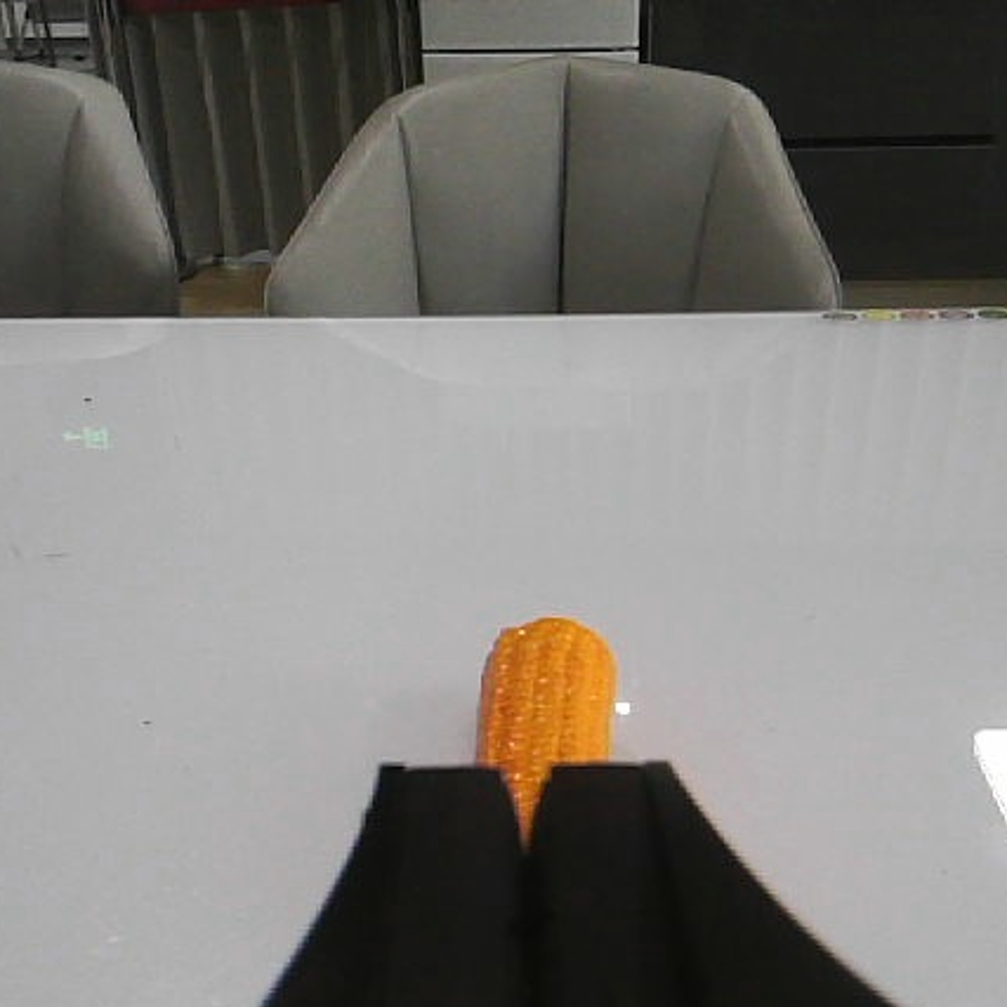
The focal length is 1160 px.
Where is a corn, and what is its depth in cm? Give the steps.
Pixel: (550, 696)
Opposite edges: (480, 724), (614, 733)
Apparent size = √((614 - 480)² + (733 - 724)²) = 134 px
True size ≈ 4.3 cm
Distance = focal length × true size / apparent size = 1160 × 4.3 / 134 = 37.2 cm
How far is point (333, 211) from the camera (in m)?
1.01
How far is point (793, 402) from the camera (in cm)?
72.4
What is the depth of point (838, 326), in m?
0.86
